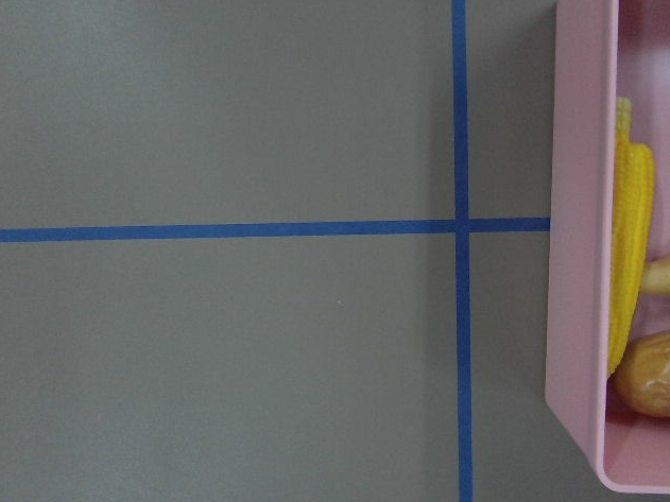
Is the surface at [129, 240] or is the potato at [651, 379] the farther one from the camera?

The surface at [129, 240]

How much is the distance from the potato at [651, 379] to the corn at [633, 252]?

0.084 meters

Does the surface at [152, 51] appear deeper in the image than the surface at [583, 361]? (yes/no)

Yes

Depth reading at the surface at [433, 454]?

0.367 meters

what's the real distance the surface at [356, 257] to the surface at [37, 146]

0.258 meters

